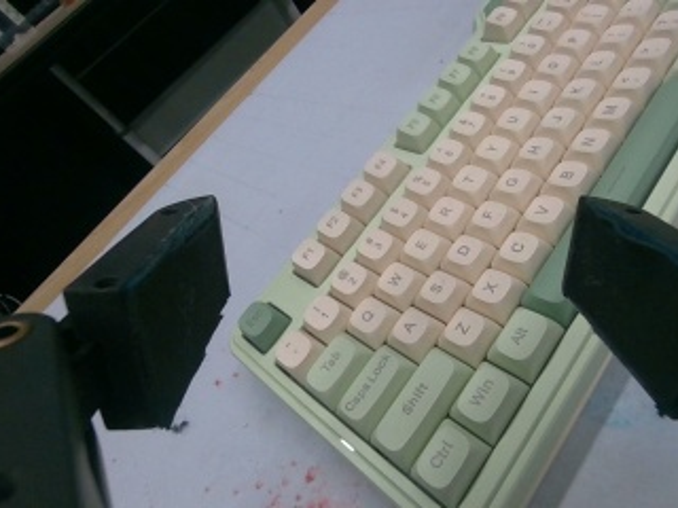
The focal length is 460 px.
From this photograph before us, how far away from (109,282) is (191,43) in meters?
1.77

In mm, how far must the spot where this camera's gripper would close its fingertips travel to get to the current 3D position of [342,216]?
113

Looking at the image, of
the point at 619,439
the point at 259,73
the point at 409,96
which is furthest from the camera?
the point at 259,73

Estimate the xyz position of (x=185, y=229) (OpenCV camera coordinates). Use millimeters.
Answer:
(-29, -5, 90)

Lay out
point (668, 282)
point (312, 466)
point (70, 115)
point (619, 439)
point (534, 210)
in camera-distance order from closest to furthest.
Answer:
point (668, 282)
point (619, 439)
point (534, 210)
point (312, 466)
point (70, 115)

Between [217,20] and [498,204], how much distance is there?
1.74 metres

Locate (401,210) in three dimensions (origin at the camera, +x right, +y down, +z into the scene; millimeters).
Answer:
(28, -19, 205)

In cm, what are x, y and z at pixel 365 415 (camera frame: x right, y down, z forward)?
(1.0, 5.7, 16.2)

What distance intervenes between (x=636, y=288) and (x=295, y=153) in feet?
0.97

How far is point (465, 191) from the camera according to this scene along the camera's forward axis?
0.20m

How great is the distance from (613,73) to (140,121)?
1.63m

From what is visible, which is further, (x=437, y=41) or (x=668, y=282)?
(x=437, y=41)

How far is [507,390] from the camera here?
0.14 metres

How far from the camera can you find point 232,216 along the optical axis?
1.122 ft

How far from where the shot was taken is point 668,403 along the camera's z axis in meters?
0.07

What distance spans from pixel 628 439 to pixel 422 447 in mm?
67

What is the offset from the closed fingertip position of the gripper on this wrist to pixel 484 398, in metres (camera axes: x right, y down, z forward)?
(0.034, 0.051, 0.038)

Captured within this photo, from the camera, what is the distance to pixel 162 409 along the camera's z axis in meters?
0.08

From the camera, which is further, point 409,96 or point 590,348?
point 409,96

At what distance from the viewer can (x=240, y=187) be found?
0.36 metres

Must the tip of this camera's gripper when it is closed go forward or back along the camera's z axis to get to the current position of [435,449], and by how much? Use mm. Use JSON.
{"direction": "forward", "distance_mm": 38}

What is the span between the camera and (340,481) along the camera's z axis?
18.5cm

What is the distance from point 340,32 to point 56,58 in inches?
46.04

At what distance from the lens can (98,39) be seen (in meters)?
1.44

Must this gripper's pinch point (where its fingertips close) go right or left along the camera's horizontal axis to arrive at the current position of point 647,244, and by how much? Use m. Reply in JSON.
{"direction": "right", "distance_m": 0.041}

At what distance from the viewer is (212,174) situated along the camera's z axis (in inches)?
15.55

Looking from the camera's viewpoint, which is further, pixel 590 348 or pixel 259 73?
pixel 259 73
